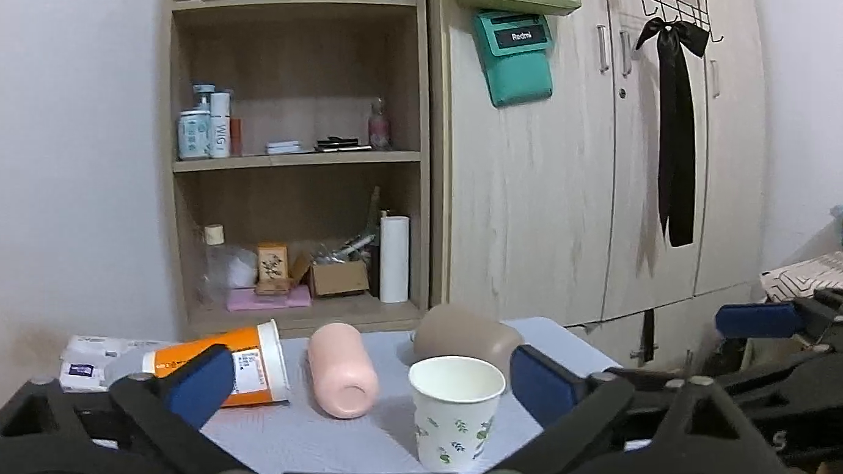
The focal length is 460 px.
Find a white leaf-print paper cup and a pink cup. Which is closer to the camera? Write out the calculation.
White leaf-print paper cup: pixel (454, 427), depth ≈ 31.2 cm
Pink cup: pixel (346, 380), depth ≈ 39.6 cm
Compare the depths: 31.2 < 39.6
Answer: white leaf-print paper cup
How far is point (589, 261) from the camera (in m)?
0.89
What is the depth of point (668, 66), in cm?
73.3
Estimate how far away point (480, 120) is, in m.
0.79
